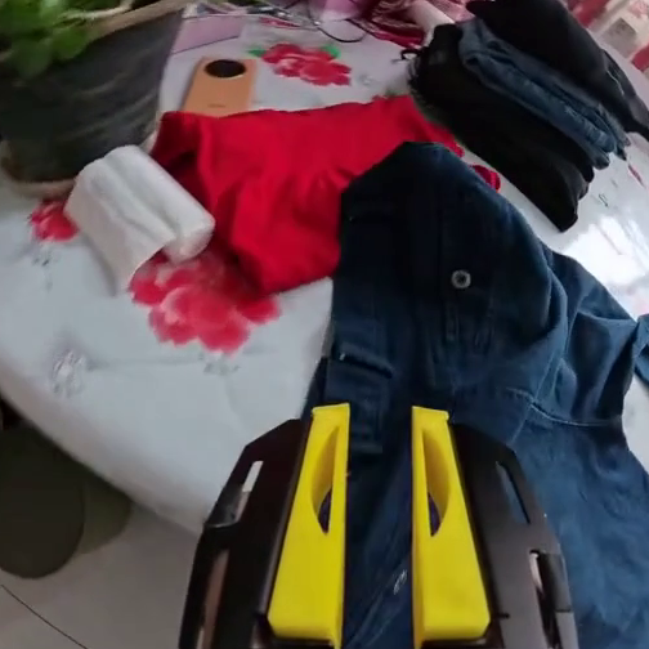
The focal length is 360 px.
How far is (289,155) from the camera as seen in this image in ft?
1.31

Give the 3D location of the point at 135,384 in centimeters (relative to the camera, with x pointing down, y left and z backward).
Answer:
(4.1, 15.3, -27.5)

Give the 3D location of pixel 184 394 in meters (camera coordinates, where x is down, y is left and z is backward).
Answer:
(0.052, 0.114, -0.282)

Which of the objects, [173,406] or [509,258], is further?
[509,258]

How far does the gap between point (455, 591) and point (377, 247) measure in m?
0.35

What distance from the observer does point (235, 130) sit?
1.229 feet

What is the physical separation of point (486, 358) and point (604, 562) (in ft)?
1.00

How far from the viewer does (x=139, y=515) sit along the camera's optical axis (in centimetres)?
95.6

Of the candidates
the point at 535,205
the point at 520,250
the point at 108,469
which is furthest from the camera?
the point at 535,205

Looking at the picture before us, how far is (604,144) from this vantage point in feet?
1.66

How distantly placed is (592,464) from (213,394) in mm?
428

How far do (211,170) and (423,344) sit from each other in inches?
10.75

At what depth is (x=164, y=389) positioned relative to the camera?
0.915 feet

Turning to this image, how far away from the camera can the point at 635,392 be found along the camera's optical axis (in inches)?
17.66

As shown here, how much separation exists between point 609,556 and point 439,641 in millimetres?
457

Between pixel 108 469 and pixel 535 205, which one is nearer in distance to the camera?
pixel 108 469

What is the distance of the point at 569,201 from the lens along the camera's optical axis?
0.53 meters

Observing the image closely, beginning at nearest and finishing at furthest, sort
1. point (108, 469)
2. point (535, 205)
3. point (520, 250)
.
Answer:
1. point (108, 469)
2. point (520, 250)
3. point (535, 205)

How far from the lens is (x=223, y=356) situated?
0.30 m

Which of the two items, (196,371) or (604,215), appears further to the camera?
(604,215)

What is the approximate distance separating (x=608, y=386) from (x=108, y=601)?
4.473 feet

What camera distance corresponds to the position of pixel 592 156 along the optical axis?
0.54 m

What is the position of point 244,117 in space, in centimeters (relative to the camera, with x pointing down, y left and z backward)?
(-24.5, 10.0, -40.2)
